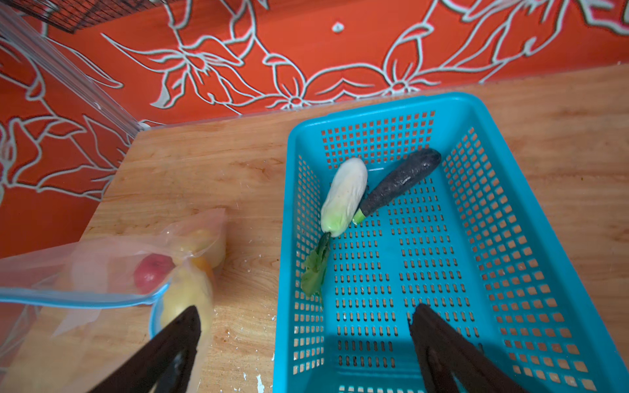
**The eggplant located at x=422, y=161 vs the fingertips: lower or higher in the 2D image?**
In the 2D image, the eggplant located at x=422, y=161 appears higher than the fingertips.

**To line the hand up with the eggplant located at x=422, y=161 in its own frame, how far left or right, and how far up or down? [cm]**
The in-plane displacement from the gripper axis to the eggplant located at x=422, y=161 amounts to 18 cm to the right and 3 cm down.

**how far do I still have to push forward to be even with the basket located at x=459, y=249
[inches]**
I'd say 7 in.

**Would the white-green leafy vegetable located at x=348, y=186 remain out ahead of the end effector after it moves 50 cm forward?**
No

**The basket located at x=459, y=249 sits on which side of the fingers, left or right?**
The answer is right.

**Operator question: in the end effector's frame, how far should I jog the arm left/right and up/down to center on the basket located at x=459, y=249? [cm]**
The in-plane displacement from the gripper axis to the basket located at x=459, y=249 amounts to 21 cm to the right and 12 cm down.

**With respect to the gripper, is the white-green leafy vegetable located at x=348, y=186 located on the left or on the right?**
For the white-green leafy vegetable located at x=348, y=186, it's right.

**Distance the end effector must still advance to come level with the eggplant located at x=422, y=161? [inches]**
10 in or so.

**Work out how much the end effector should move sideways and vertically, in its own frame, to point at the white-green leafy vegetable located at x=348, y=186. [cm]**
The in-plane displacement from the gripper axis to the white-green leafy vegetable located at x=348, y=186 amounts to 7 cm to the right and 6 cm down.

